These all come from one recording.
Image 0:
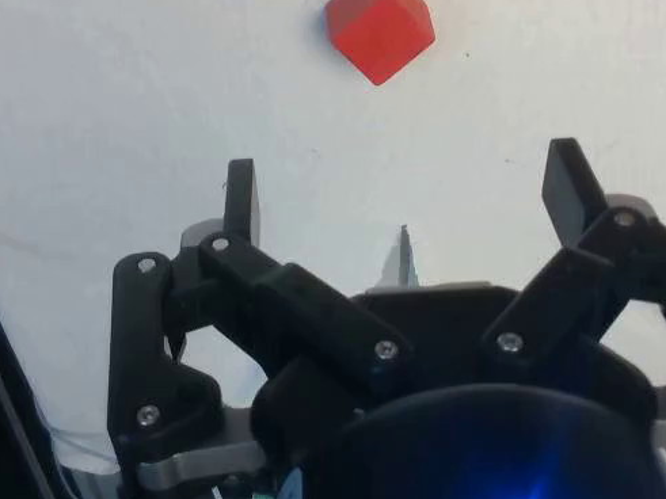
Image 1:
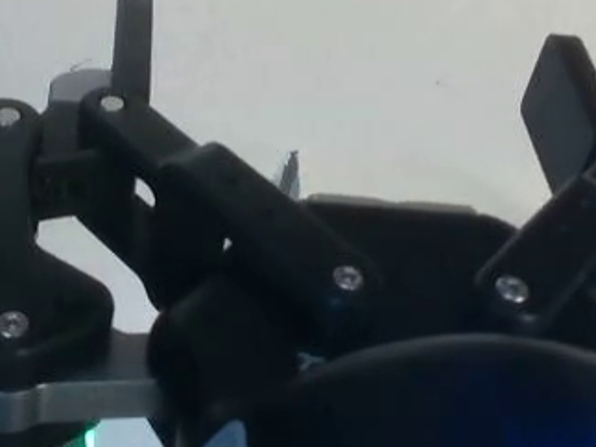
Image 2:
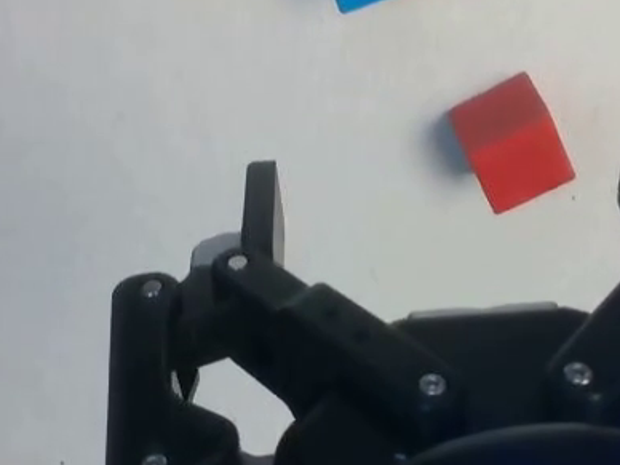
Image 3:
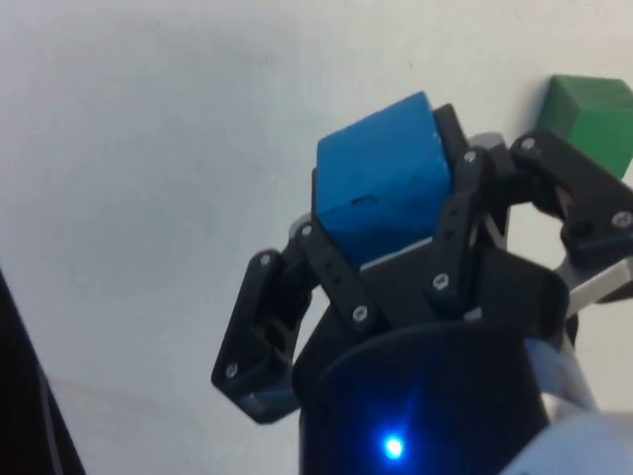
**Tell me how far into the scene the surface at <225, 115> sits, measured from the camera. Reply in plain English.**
From the lens, the surface at <225, 115> is about 42.6 centimeters away.

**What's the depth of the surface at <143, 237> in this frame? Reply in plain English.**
The surface at <143, 237> appears at a camera distance of 49.6 centimeters.

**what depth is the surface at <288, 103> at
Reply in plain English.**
Looking through the camera, the surface at <288, 103> is about 42.1 centimeters away.

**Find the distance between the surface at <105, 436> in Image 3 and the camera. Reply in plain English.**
The z-distance from the camera to the surface at <105, 436> in Image 3 is 67.4 centimeters.

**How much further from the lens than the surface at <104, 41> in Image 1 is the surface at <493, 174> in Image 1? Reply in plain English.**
The depth offset of the surface at <493, 174> in Image 1 relative to the surface at <104, 41> in Image 1 is 13.4 centimeters.

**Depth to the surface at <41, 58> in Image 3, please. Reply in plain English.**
Looking through the camera, the surface at <41, 58> in Image 3 is about 40.0 centimeters away.

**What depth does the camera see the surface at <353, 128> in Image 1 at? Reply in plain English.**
The surface at <353, 128> in Image 1 appears at a camera distance of 72.5 centimeters.

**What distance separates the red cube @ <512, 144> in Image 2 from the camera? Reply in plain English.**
The range from the camera to the red cube @ <512, 144> in Image 2 is 53.2 centimeters.

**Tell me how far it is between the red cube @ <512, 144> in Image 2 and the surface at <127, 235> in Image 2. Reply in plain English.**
The vector from the red cube @ <512, 144> in Image 2 to the surface at <127, 235> in Image 2 has a length of 24.1 centimeters.

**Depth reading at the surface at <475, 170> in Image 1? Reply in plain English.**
Looking through the camera, the surface at <475, 170> in Image 1 is about 77.1 centimeters away.

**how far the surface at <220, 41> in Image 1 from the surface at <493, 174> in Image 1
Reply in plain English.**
The 3D distance between the surface at <220, 41> in Image 1 and the surface at <493, 174> in Image 1 comes to 22.7 centimeters.

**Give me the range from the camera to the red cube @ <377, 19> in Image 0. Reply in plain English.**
The z-distance from the camera to the red cube @ <377, 19> in Image 0 is 52.2 centimeters.

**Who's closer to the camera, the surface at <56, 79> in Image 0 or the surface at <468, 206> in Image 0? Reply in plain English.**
In the depth comparison of the surface at <56, 79> in Image 0 and the surface at <468, 206> in Image 0, the closer one is the surface at <56, 79> in Image 0.

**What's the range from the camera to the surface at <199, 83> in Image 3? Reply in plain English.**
The distance between the lens and the surface at <199, 83> in Image 3 is 41.1 centimeters.

